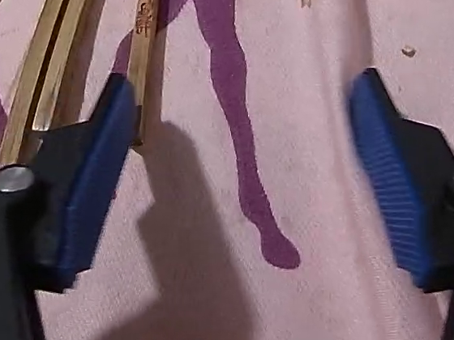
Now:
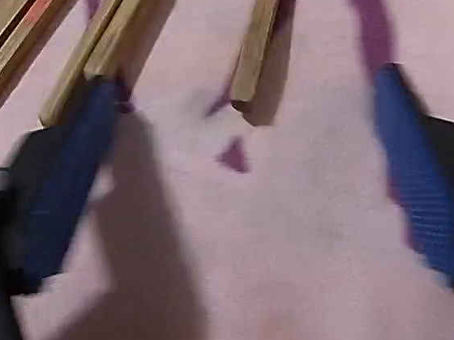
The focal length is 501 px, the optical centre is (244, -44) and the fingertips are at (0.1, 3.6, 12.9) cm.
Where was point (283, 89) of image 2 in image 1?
[158, 119]
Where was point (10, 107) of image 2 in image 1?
out of view
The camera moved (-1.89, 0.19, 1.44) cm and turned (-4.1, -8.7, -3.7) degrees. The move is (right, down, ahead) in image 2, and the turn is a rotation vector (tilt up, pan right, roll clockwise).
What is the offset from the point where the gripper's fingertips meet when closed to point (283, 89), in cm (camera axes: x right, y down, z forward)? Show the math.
Same point in image 1: (158, 119)
Lens distortion: too large to triangulate
Estimated depth ≈ 12.0 cm
Right of the camera = (x - centre x) × depth / focal length = (283 - 244) × 12.0 / 501 = 0.9 cm
Down from the camera = (y - centre y) × depth / focal length = (89 - (-44)) × 12.0 / 501 = 3.2 cm
From the fingertips = (right, down, depth) - fingertips = (0.9, 3.2, 12.0) - (0.1, 3.6, 12.9) = (0.8, -0.4, -0.9) cm
Between the fingers? yes
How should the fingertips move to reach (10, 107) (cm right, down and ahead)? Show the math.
Same point in image 1: out of view, so can't triangulate
Estimated depth ≈ 12.3 cm
Right of the camera ≈ -6.5 cm
Down from the camera ≈ 4.2 cm
From the fingertips = (right, down, depth) - fingertips = (-6.5, 4.2, 12.3) - (0.1, 3.6, 12.9) = (-6.6, 0.6, -0.6) cm
Between the fingers? no
